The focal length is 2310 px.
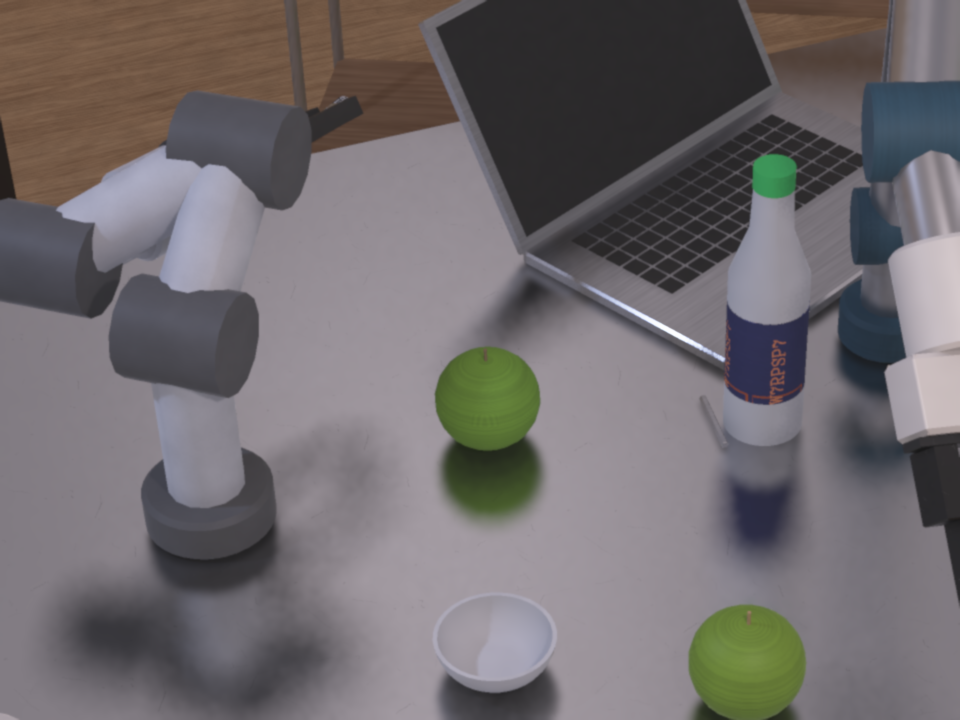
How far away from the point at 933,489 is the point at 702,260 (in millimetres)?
617

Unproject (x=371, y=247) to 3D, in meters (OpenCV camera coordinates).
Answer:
(-0.092, -0.095, 1.960)

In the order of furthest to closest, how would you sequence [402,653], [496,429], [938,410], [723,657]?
[496,429] → [402,653] → [723,657] → [938,410]

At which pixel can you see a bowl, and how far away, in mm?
(495, 641), 1581 mm

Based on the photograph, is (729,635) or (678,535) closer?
(729,635)

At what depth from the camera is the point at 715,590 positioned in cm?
161.7

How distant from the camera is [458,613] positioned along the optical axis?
1.575 meters

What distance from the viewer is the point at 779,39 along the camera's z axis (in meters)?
3.806

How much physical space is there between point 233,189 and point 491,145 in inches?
14.60

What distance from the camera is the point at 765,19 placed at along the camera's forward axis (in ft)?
12.661

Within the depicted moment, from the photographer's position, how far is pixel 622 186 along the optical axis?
1992 mm

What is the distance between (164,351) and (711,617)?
406mm

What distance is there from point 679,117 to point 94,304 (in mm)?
628

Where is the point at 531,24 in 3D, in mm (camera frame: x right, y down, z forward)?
(43, -281, 1941)

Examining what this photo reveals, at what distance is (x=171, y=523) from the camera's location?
1.645 metres

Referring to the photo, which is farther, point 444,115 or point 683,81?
point 444,115

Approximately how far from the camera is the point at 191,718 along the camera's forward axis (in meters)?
1.541

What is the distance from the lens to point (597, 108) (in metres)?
1.979
